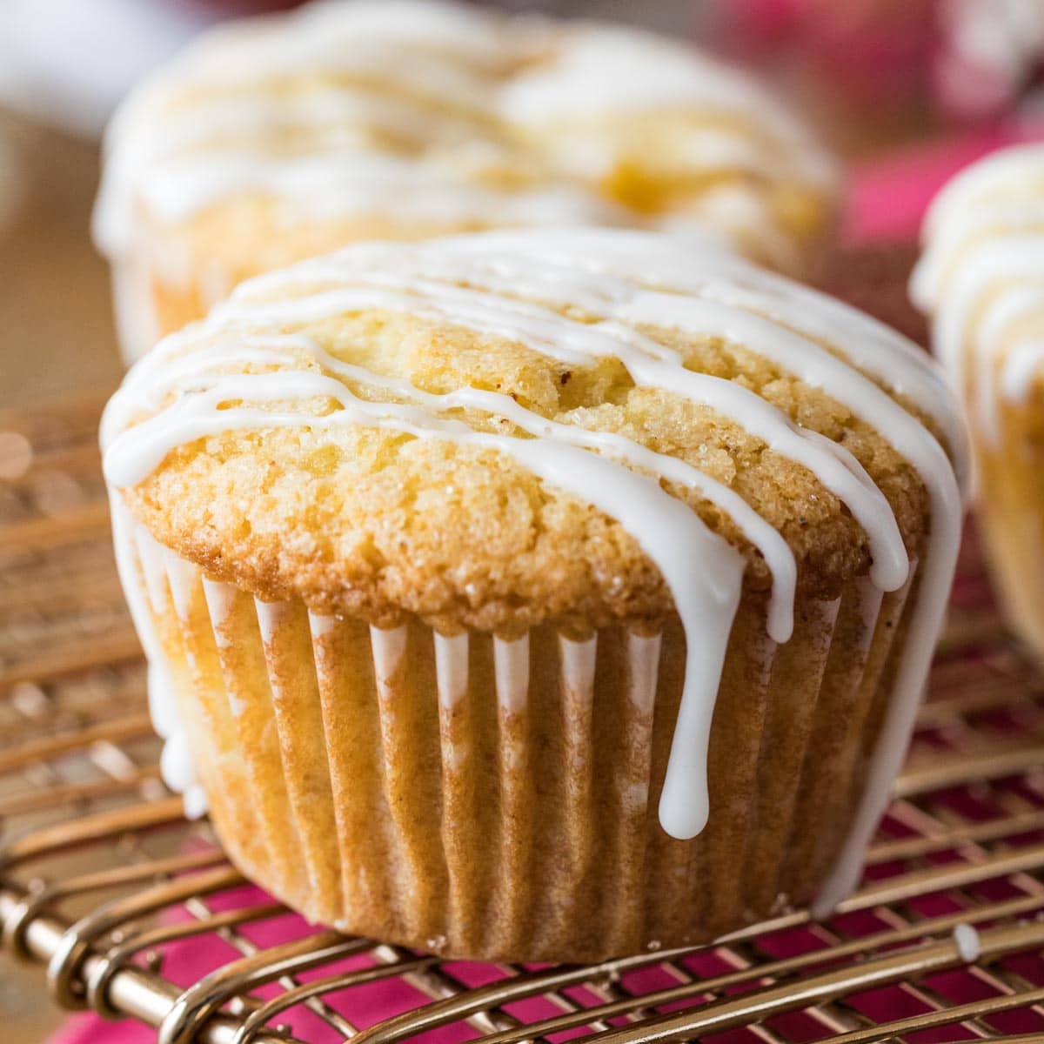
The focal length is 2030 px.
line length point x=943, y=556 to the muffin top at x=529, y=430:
4 centimeters
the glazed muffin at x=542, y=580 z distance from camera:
16 centimeters
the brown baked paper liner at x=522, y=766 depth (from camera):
17 centimeters
